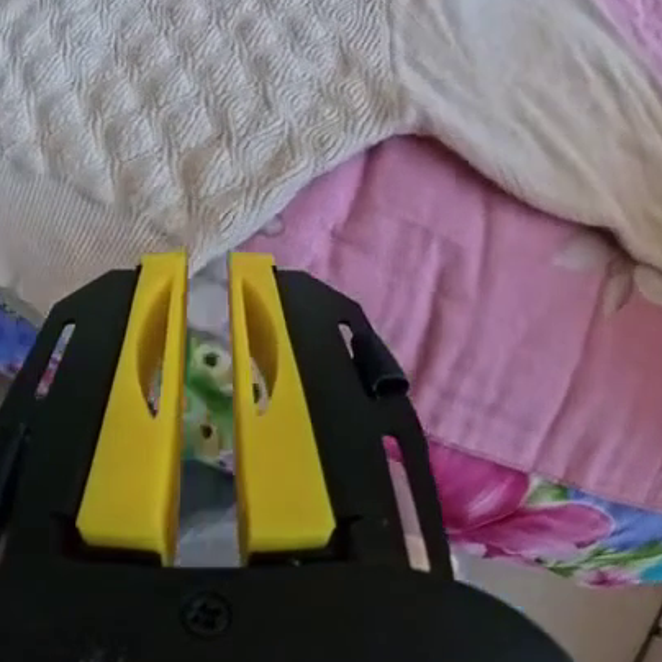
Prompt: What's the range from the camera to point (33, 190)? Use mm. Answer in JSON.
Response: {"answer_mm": 180}

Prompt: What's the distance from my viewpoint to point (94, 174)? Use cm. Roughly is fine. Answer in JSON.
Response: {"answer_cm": 18}

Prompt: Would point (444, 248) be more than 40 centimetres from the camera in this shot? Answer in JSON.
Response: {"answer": false}

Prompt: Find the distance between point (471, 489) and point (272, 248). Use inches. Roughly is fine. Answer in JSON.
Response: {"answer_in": 7}

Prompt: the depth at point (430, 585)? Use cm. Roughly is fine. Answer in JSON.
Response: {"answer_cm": 6}

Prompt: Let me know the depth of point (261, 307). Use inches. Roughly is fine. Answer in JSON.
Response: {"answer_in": 4}

